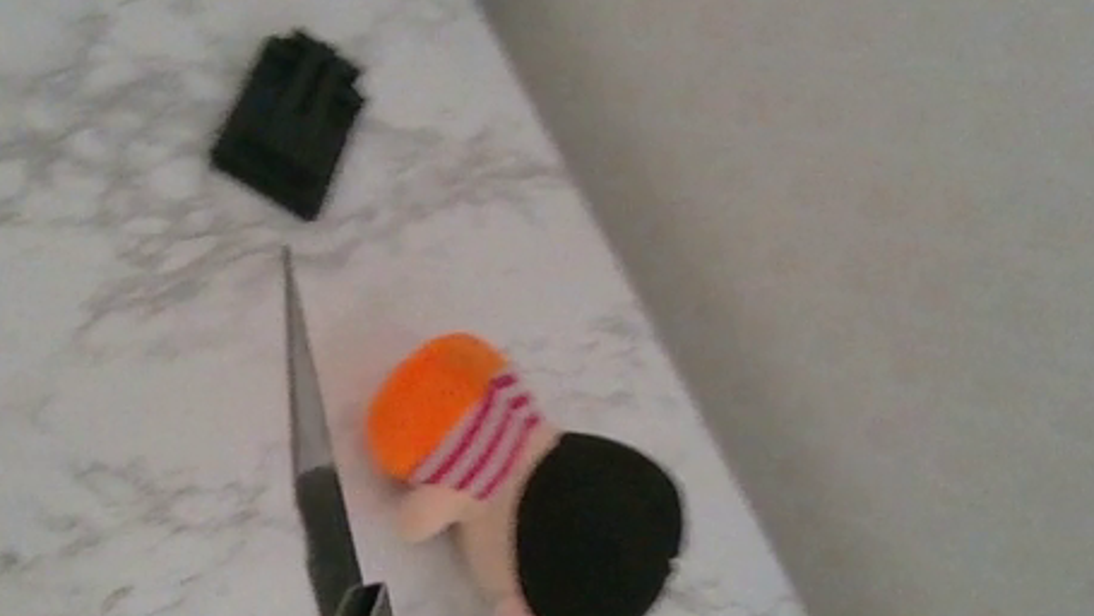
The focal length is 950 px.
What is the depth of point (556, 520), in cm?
44.4
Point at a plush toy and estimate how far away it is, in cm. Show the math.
Position in the image: (571, 523)
Edge pixels: (373, 402), (653, 602)
Size in the image = √((653 - 373)² + (602 - 402)²) = 344 px
Physical size ≈ 16.6 cm
Depth = focal length × physical size / size in the image = 950 × 16.6 / 344 = 45.8 cm
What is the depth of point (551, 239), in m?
0.65
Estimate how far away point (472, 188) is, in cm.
62.2
